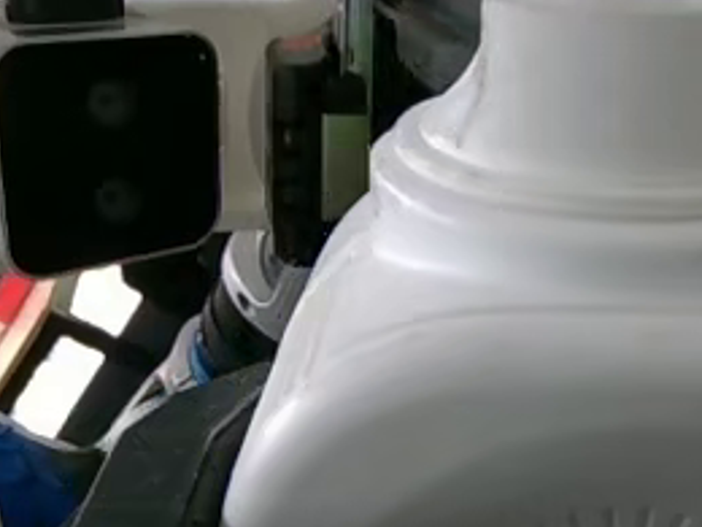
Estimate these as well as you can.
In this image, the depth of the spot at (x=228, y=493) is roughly 0.073m.
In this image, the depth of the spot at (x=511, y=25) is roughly 0.068m.
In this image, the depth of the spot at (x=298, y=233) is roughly 0.205m.
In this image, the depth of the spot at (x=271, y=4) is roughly 0.211m.
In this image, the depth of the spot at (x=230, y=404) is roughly 0.085m.
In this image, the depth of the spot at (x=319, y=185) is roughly 0.203m.
